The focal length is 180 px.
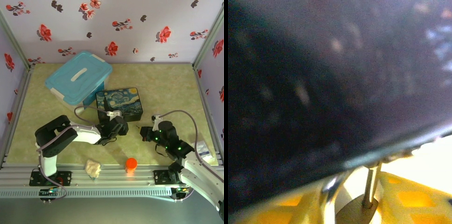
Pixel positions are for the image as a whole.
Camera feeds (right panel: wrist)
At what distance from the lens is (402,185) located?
0.07m

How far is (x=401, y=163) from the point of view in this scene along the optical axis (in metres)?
0.12

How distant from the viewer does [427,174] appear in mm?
131

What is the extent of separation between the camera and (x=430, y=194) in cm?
6.4

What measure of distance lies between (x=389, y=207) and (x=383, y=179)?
0.066ft

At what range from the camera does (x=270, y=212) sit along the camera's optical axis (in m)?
0.06

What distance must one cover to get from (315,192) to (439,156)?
11.2 cm

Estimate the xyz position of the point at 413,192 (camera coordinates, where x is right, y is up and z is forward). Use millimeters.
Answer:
(28, -31, 68)

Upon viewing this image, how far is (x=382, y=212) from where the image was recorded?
0.228ft

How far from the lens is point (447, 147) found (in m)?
0.15

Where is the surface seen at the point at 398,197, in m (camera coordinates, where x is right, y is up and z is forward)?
(0.021, -0.031, 0.066)

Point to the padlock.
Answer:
(357, 214)

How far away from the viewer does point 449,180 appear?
5.52 inches

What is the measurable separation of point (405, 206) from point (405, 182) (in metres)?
0.02
